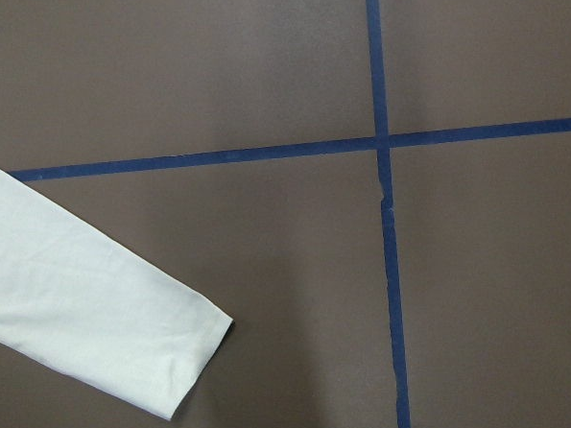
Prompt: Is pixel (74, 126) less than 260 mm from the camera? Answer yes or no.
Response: no

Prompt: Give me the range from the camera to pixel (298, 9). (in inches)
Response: 13.8 in

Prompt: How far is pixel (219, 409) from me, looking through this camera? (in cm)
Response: 36.7 cm

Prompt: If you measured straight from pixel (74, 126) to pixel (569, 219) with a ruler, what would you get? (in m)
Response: 0.402 m

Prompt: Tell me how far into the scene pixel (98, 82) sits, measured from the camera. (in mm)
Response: 372 mm

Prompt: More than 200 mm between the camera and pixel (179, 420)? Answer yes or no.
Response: yes

